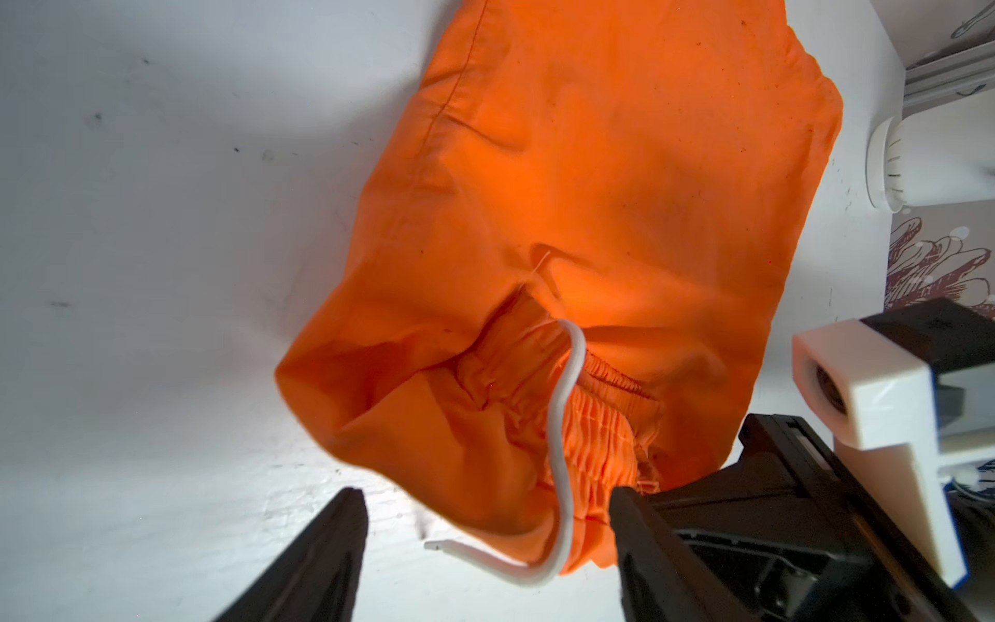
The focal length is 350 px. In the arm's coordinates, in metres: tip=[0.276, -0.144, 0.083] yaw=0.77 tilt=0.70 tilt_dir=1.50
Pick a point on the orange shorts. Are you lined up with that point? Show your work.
Orange shorts: at (592, 189)
Spot straight below the gripper: (409, 424)
Error right in the picture ≈ 0.103 m
Error up in the picture ≈ 0.109 m
Picture right, in the arm's axes = (cos(yaw), sin(yaw)) = (cos(0.77), sin(0.77)) = (0.718, 0.696)
Picture up, in the arm's axes = (-sin(yaw), cos(yaw)) = (-0.696, 0.718)
Move = error right × picture right + error up × picture up = 0.103 × (0.718, 0.696) + 0.109 × (-0.696, 0.718) = (-0.002, 0.150) m
Target = tip + move = (0.276, -0.144) + (-0.002, 0.150) = (0.274, 0.006) m
Distance to move = √((-0.002)² + 0.150²) = 0.150 m
Lined up (within 0.02 m)? 0.150 ≥ 0.02, so no
